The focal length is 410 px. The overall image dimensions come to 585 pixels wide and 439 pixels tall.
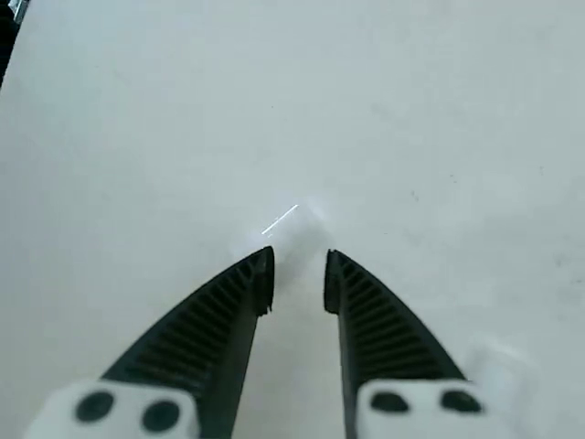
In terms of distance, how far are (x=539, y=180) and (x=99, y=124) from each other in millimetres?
238

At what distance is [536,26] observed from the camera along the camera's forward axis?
0.534 ft

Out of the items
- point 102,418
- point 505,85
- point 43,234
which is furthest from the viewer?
point 43,234

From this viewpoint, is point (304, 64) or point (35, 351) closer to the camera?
point (304, 64)

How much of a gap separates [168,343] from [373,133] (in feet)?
0.439

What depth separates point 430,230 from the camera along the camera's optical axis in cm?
18.3

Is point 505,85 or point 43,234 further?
point 43,234

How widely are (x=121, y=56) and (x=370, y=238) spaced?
18.2cm

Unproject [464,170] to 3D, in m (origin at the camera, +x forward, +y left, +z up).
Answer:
(0.176, -0.075, 0.019)

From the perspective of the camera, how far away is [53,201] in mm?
275

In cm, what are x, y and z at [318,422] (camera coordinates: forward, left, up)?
(20.9, -1.6, -10.4)

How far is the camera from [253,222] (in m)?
0.216

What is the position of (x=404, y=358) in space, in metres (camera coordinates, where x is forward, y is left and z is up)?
(0.091, -0.025, -0.031)

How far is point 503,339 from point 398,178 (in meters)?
0.081

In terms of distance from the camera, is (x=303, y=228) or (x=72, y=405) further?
(x=303, y=228)

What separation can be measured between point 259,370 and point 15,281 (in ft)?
0.638

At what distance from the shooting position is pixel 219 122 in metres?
0.221

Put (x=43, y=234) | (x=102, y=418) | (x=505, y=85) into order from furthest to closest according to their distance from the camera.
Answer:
1. (x=43, y=234)
2. (x=505, y=85)
3. (x=102, y=418)

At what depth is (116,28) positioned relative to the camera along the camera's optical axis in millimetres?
250

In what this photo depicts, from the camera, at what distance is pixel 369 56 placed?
7.43 inches

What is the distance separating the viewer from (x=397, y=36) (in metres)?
0.184

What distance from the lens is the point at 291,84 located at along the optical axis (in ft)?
0.671

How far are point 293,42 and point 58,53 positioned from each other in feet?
0.553
